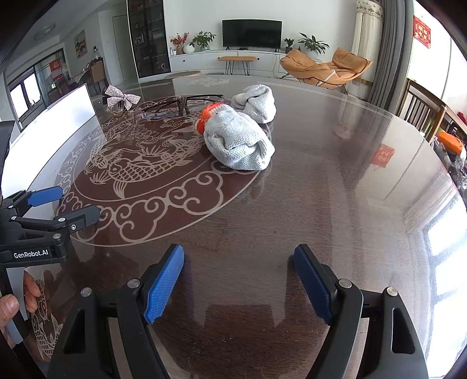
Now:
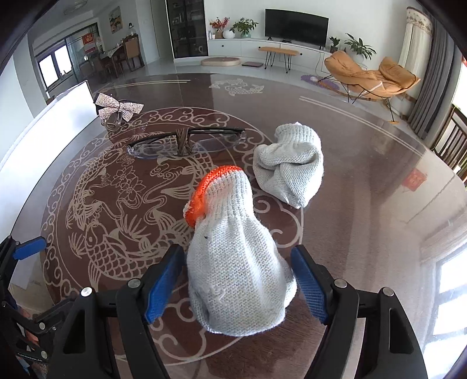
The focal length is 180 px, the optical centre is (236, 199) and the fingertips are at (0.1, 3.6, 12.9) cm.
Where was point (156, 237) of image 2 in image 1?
[173, 150]
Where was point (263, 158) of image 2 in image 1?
[237, 98]
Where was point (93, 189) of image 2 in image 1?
[111, 146]
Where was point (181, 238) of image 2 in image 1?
[192, 146]
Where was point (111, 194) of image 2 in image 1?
[129, 143]
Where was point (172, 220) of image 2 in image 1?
[184, 141]
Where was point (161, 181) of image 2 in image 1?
[170, 128]
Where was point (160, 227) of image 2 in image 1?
[176, 145]
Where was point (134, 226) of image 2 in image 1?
[155, 150]
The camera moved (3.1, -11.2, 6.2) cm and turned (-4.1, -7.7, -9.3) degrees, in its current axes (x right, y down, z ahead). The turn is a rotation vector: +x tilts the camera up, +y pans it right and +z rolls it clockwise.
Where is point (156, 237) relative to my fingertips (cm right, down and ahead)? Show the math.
Same point in image 1: (173, 150)
Lens distortion: too large to triangulate
Depth by eye ≈ 13.6 cm
Right of the camera ≈ -6.7 cm
Down from the camera ≈ 3.1 cm
From the fingertips = (right, down, depth) - fingertips = (-6.7, 3.1, 13.6) - (0.1, 3.6, 12.9) = (-6.8, -0.5, 0.7) cm
Between the fingers? no
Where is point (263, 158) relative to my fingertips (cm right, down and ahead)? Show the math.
Same point in image 1: (237, 98)
Lens distortion: too large to triangulate
Depth by eye ≈ 13.6 cm
Right of the camera = (x - centre x) · depth / focal length = (263 - 236) · 13.6 / 180 = 2.0 cm
Down from the camera = (y - centre y) · depth / focal length = (158 - 199) · 13.6 / 180 = -3.1 cm
From the fingertips = (right, down, depth) - fingertips = (2.0, -3.1, 13.6) - (0.1, 3.6, 12.9) = (1.9, -6.7, 0.7) cm
Between the fingers? no
